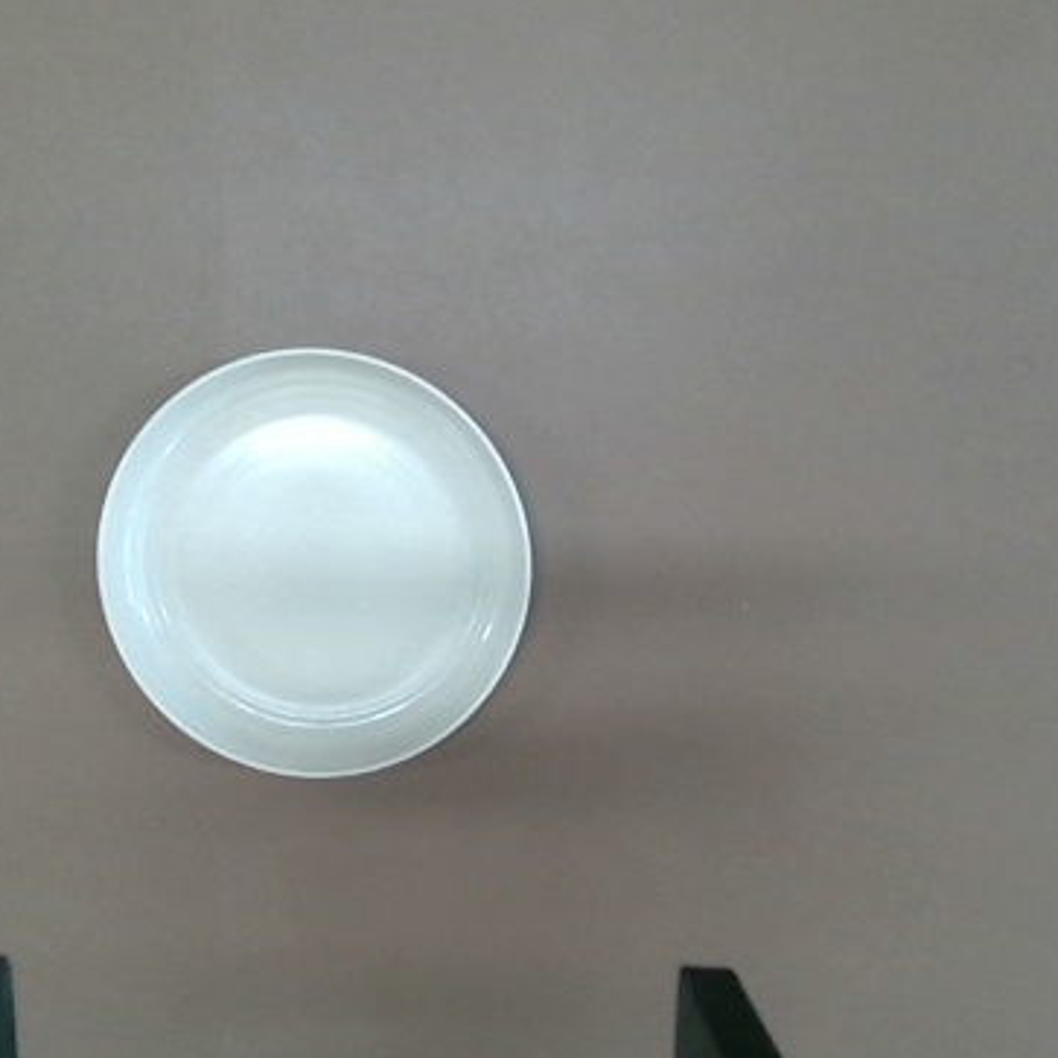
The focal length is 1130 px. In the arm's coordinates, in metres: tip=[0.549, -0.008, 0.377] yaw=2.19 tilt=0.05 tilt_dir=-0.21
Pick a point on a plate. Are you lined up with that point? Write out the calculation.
Plate: pixel (316, 546)
Spot straight below the gripper: (428, 587)
Offset right in the picture ≈ -0.053 m
Offset up in the picture ≈ 0.019 m
Picture right, in the arm's axes = (cos(yaw), sin(yaw)) = (cos(2.19), sin(2.19)) = (-0.580, 0.814)
Picture up, in the arm's axes = (-sin(yaw), cos(yaw)) = (-0.814, -0.580)
Move = offset right × picture right + offset up × picture up = -0.053 × (-0.580, 0.814) + 0.019 × (-0.814, -0.580) = (0.015, -0.054) m
New position = tip + move = (0.549, -0.008) + (0.015, -0.054) = (0.564, -0.062) m
Distance to move = √(0.015² + (-0.054)²) = 0.056 m
Lined up (within 0.02 m)? 0.056 ≥ 0.02, so no
